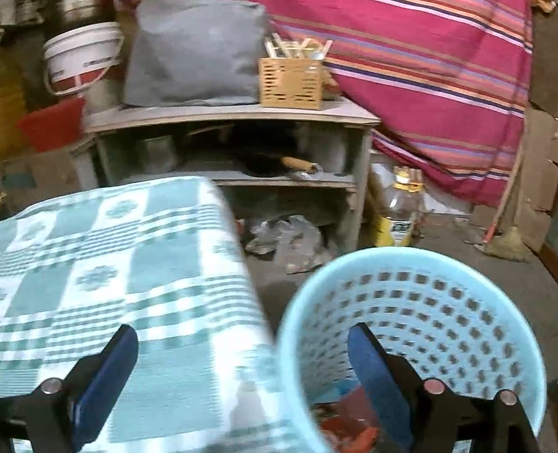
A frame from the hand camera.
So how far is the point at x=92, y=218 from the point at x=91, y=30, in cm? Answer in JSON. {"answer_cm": 76.0}
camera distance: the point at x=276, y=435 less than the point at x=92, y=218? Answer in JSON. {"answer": true}
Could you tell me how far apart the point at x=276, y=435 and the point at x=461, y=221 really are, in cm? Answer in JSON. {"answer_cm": 156.4}
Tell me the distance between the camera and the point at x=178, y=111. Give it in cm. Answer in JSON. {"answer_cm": 70.8}
